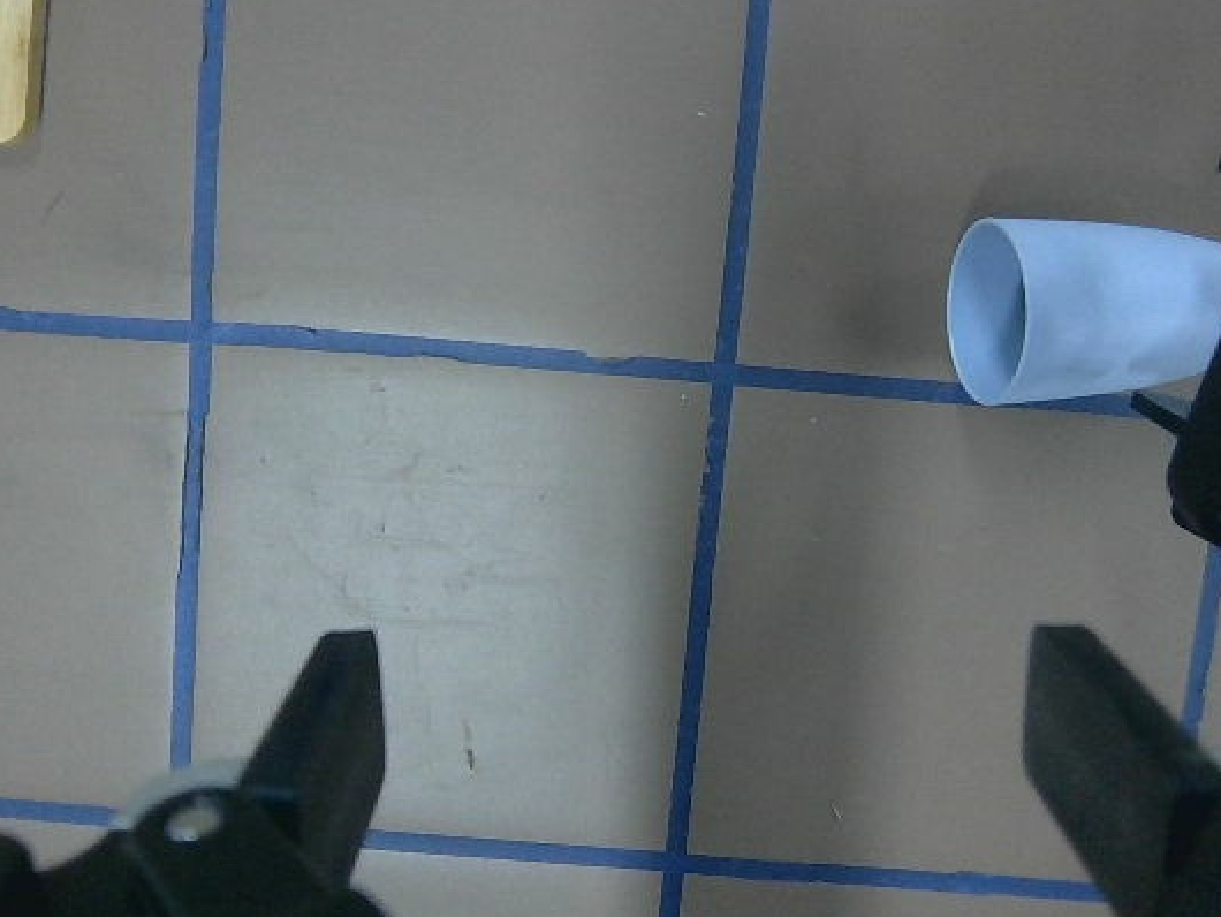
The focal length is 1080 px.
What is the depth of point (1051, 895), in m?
0.53
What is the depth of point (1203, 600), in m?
0.51
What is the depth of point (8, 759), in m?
0.51
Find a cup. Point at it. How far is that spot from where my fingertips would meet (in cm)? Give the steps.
Where the fingertips would meet: at (702, 651), depth ~ 15.9 cm
Cup: at (1063, 307), depth ~ 41.5 cm
Forward = object depth - fingertip depth = 41.5 - 15.9 = 25.6 cm
Right of the fingertips ~ 15.7 cm
Down from the fingertips ~ -7.0 cm
Total distance = sqrt(forward**2 + right**2 + down**2) = sqrt(25.6**2 + 15.7**2 + (-7.0)**2) = 30.8 cm
